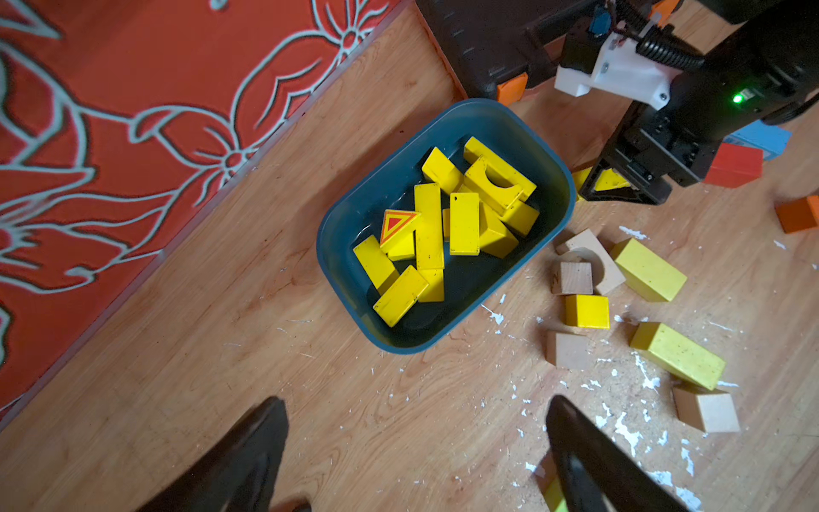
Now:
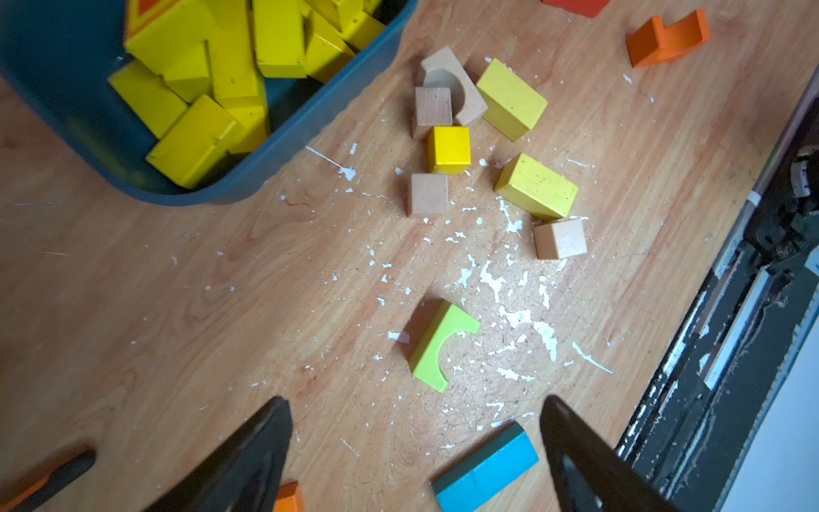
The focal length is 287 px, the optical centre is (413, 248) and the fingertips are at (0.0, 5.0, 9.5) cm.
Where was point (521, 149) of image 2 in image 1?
[657, 309]
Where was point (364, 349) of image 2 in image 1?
[504, 473]
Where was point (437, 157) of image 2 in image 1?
[578, 320]
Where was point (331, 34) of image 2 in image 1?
[497, 223]
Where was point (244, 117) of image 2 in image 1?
[430, 278]
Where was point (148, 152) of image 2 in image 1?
[373, 299]
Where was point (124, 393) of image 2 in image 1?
[331, 464]
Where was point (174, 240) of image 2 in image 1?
[374, 356]
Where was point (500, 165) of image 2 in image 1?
[635, 322]
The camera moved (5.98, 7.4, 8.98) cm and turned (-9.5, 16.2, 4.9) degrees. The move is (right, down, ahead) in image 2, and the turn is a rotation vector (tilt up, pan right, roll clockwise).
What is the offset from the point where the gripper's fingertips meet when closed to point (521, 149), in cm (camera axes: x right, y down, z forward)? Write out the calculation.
Same point in image 1: (657, 309)
Lens distortion: small, but non-square pixels can throw off triangulation
Estimated depth ≈ 27.2 cm
Right of the camera ≈ 10.2 cm
Down from the camera ≈ -8.8 cm
Offset = (right, down, depth) − fingertips = (10.2, -8.8, 27.2) − (0.0, 5.0, 9.5) = (10.2, -13.8, 17.7) cm
Would the fingertips close on that exact spot? no
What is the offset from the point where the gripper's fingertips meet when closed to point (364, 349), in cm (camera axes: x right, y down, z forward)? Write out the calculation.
Same point in image 1: (504, 473)
Lens distortion: small
Without the rotation = (504, 473) rotated by (9.5, -16.2, -4.9) degrees = (429, 392)
Parallax in x = 429 − 364 = 65 px
Pixels from centre = 429 − 413 = 16 px
Depth = (focal length × move right − pixels from centre × move ahead) ÷ parallax = (287 × 5.98 − 16 × 8.98) ÷ 65 = (1716.26 − 143.68) ÷ 65 = 1572.58 ÷ 65 = 24.2 cm
Right of the camera ≈ -4.2 cm
Down from the camera ≈ 8.0 cm
Offset = (right, down, depth) − fingertips = (-4.2, 8.0, 24.2) − (0.0, 5.0, 9.5) = (-4.2, 3.0, 14.7) cm
Would the fingertips close on that exact spot? no
